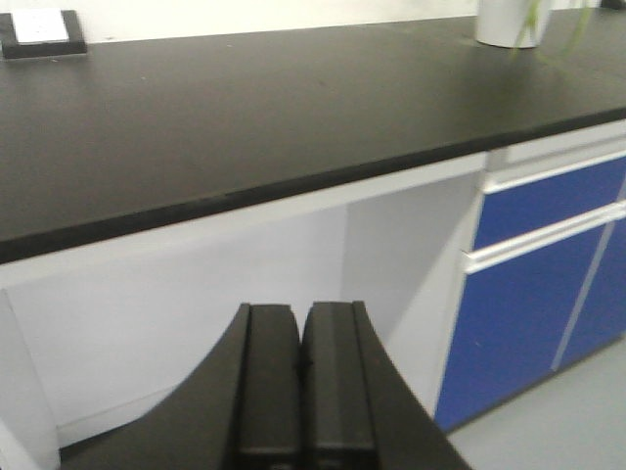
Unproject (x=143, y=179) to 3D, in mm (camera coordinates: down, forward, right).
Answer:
(-35, 495, -163)

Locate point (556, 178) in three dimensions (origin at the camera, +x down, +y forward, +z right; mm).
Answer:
(-57, 784, 411)

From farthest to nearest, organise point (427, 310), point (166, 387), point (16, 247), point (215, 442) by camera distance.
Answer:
point (166, 387), point (427, 310), point (16, 247), point (215, 442)

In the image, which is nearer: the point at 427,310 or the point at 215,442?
the point at 215,442

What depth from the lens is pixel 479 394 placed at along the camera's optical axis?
1.021m

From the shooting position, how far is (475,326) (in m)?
0.881

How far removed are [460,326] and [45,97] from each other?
767 millimetres

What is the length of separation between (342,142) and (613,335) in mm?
1090

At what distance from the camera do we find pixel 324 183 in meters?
0.530

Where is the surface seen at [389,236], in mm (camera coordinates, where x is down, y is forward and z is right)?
(45, 955, 175)

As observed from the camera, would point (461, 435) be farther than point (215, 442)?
Yes

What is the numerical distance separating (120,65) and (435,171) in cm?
59.9

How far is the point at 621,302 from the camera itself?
118.0cm

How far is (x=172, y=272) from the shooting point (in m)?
0.951

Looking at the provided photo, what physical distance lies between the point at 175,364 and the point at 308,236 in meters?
0.411

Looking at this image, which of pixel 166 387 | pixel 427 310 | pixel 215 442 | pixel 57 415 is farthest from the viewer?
pixel 166 387

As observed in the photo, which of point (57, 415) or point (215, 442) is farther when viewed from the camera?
point (57, 415)

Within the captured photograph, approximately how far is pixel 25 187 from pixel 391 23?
43.26 inches

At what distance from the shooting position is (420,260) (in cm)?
88.2

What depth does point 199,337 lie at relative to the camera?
1070mm

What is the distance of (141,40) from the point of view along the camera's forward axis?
3.433ft

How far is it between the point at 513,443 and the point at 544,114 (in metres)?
0.772

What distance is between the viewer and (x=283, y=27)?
1200 mm
